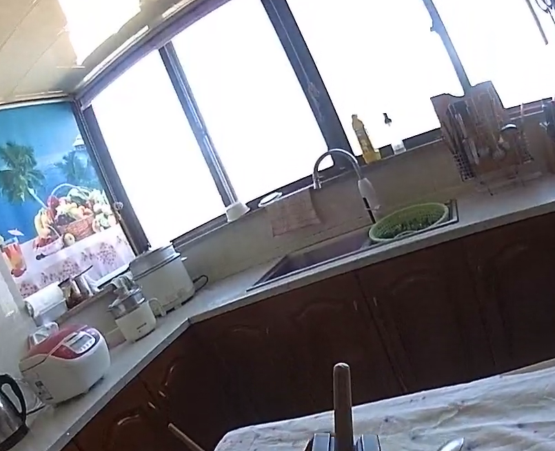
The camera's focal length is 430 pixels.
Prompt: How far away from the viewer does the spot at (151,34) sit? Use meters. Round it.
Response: 2.2 metres

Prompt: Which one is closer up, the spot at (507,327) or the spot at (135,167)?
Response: the spot at (507,327)

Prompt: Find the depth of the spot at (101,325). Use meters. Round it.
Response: 1.8 metres

